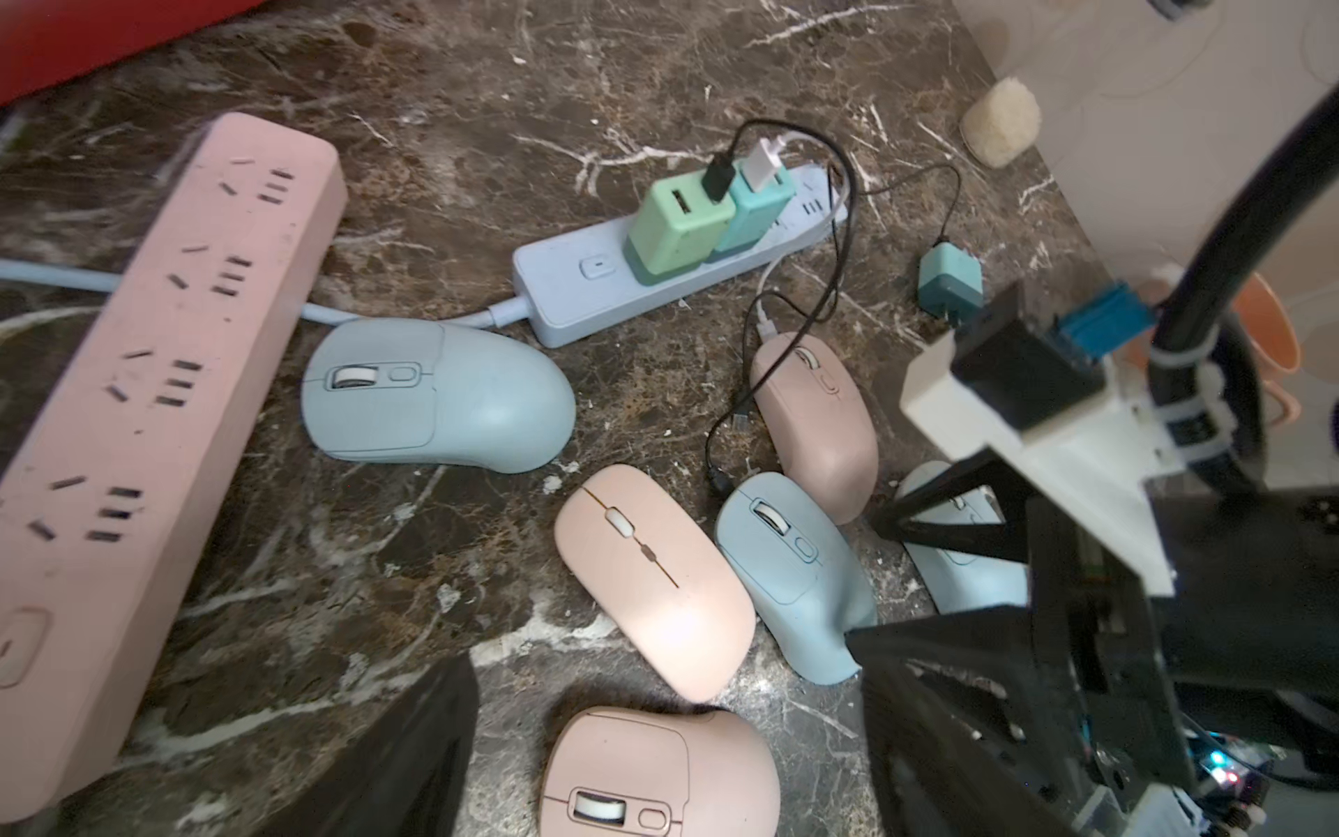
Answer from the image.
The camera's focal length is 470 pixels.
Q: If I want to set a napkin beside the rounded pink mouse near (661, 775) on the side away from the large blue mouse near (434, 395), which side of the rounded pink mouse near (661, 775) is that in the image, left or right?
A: right
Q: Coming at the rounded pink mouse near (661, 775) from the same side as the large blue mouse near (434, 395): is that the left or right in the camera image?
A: left
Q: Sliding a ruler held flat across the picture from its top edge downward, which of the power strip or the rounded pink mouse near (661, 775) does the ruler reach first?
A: the power strip
